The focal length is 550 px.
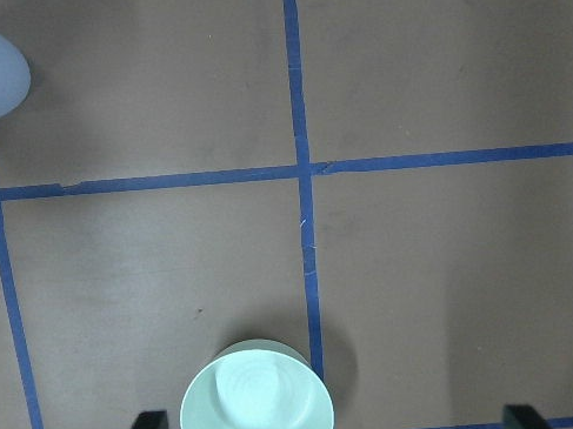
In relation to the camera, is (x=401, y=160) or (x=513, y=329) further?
(x=513, y=329)

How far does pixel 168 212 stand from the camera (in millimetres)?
432

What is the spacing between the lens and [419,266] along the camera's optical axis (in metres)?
0.441

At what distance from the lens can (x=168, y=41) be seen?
406mm

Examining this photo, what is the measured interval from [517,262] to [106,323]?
339mm

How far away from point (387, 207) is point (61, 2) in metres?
0.287

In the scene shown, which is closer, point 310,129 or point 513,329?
point 310,129

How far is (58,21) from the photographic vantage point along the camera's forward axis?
403 millimetres

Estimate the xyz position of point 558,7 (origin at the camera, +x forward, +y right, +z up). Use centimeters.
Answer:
(40.2, 20.0, 15.2)

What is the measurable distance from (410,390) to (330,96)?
0.836ft

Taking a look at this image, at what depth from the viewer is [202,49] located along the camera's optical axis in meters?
0.407

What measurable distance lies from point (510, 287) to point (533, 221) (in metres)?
0.057

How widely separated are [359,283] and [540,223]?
15.2 centimetres

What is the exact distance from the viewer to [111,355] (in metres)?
0.455

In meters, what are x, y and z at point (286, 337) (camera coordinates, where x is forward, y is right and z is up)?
(0.453, 0.000, -0.103)

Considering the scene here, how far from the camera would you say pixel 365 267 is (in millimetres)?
442

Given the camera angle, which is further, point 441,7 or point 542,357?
point 542,357

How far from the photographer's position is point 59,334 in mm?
450

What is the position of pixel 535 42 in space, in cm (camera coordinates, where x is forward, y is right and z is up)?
(40.7, 18.6, 12.8)

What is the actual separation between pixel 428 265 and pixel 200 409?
0.716ft

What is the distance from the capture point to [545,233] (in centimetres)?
43.6
